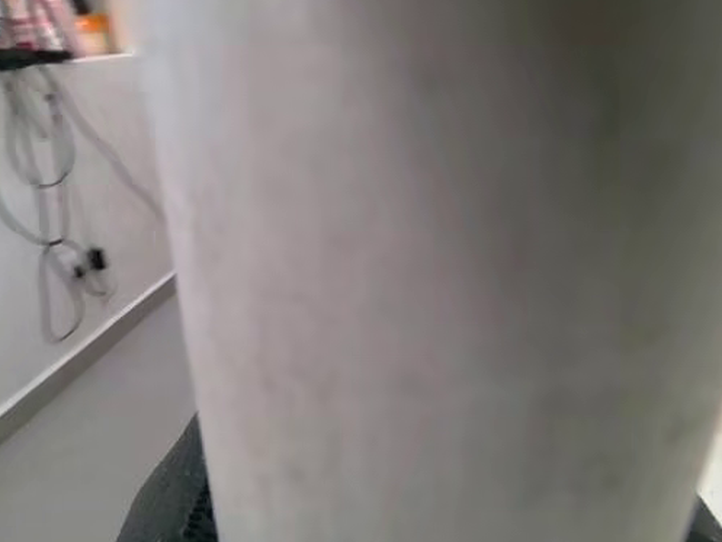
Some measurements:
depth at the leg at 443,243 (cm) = 4.6
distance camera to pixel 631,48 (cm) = 4.2
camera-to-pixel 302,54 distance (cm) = 4.3
